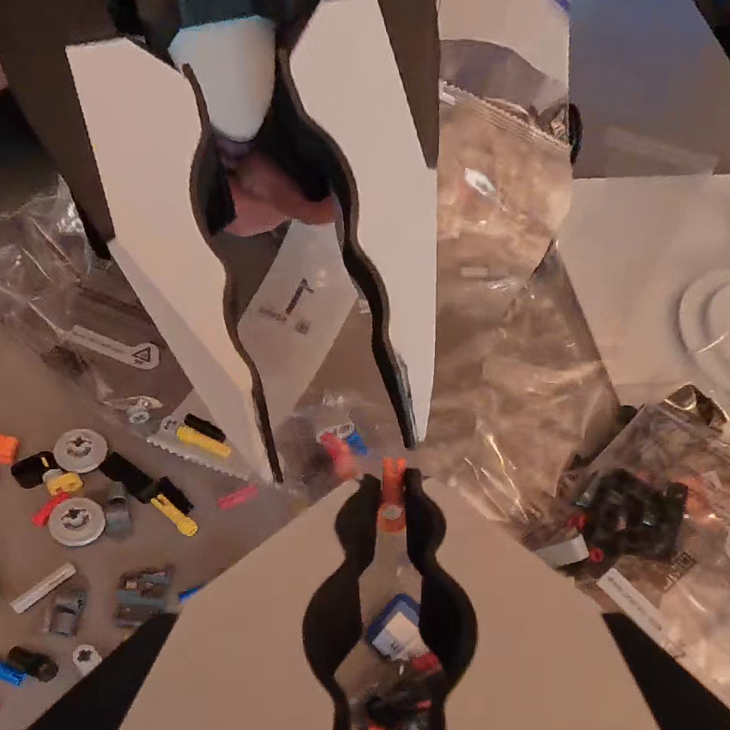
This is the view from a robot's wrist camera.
<question>How far does the camera sit from the point at 572,356?
[1] 69.0 cm [2] 32.2 cm</question>
<answer>2</answer>
<question>From where this photo was taken, how far away is the point at 190,497?
[1] 26.1 cm [2] 14.2 cm [3] 7.8 cm [4] 4.2 cm</question>
<answer>1</answer>
<question>In terms of depth, which comes first from the camera: the point at 702,195 or the point at 377,166?
[1] the point at 702,195 [2] the point at 377,166</question>
<answer>2</answer>
<question>What's farther from the viewpoint: the point at 118,678 or the point at 227,456?
[1] the point at 227,456 [2] the point at 118,678</question>
<answer>1</answer>
<question>How far is the point at 144,236 from me, looking through this camera?
[1] 34.0 cm [2] 4.2 cm [3] 8.5 cm [4] 17.0 cm</question>
<answer>4</answer>
<question>I want to know how far the point at 572,356 is from the point at 227,456.
[1] 58.9 cm [2] 16.3 cm [3] 31.0 cm [4] 8.6 cm</question>
<answer>2</answer>
<question>Find the real distance, not the image one, between the point at 144,236 and the point at 377,166.
[1] 5.6 cm [2] 11.5 cm</question>
<answer>1</answer>
